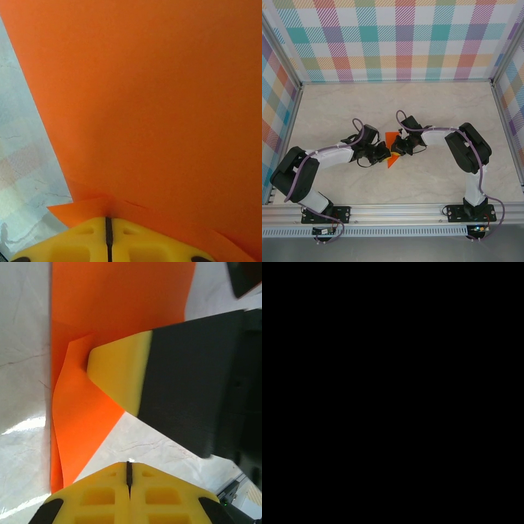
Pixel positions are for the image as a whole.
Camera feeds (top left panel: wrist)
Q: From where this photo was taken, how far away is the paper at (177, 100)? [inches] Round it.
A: 2
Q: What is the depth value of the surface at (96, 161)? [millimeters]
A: 80
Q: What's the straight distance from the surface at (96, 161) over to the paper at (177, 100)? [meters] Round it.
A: 0.04
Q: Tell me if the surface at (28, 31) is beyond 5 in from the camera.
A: No.
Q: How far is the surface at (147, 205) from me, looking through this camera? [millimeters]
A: 74
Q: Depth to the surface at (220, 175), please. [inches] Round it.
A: 2
